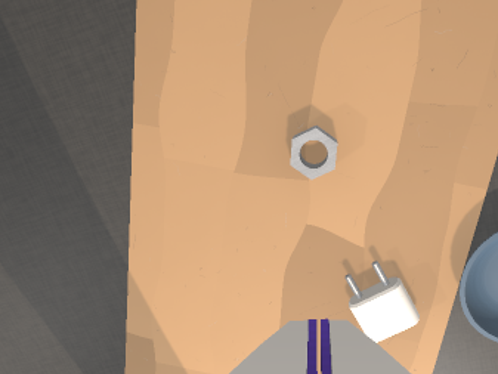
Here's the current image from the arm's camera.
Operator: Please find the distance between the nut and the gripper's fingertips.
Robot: 7.2 inches
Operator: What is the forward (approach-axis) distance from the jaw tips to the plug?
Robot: 6.8 inches
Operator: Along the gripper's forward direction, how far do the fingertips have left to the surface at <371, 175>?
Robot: 7.6 inches
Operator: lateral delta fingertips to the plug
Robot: 1.6 inches right
